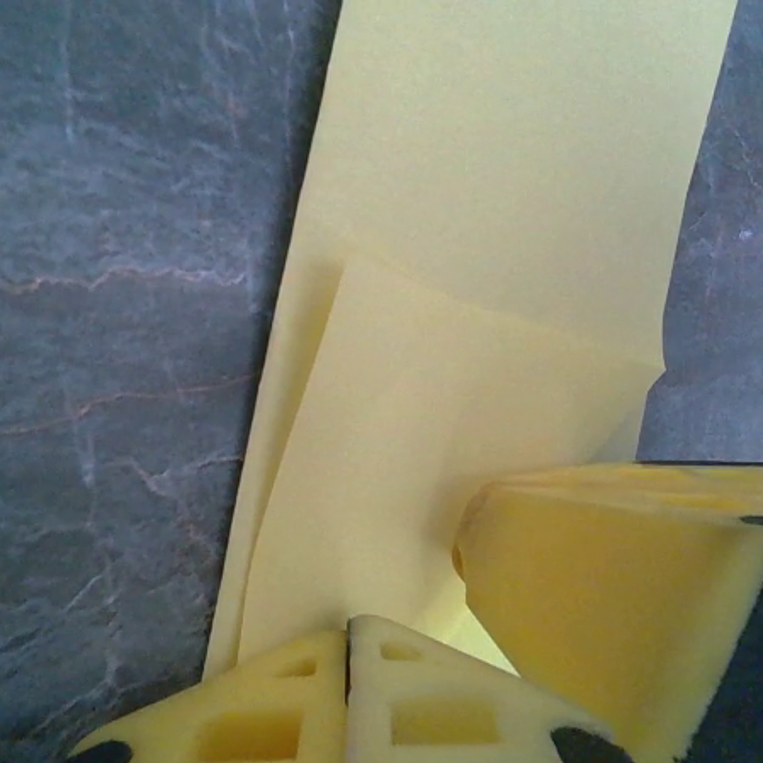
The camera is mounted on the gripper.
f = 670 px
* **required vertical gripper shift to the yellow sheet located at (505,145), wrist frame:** 6.4 centimetres up.
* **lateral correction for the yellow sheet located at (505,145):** 2.2 centimetres right.
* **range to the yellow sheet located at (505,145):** 10.1 centimetres.
